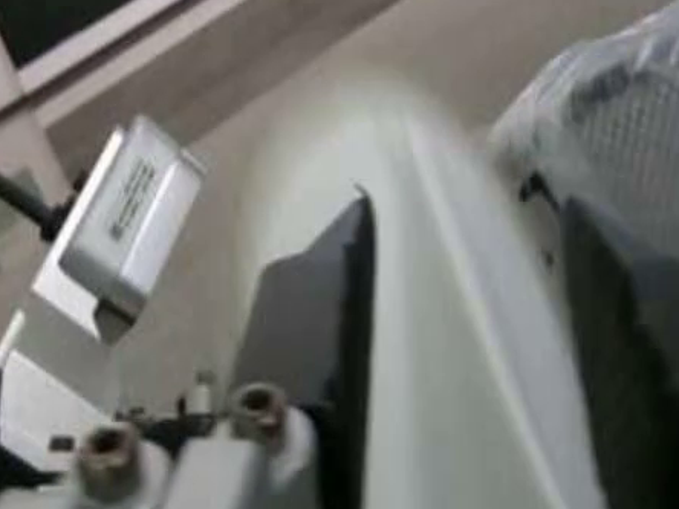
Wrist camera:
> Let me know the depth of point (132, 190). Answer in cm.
roughly 20.4 cm
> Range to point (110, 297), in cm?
roughly 19.8 cm
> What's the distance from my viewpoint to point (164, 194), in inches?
roughly 8.1 in
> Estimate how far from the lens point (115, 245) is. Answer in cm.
roughly 20.0 cm
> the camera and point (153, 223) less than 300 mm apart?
yes
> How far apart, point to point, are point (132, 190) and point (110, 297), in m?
roughly 0.023 m
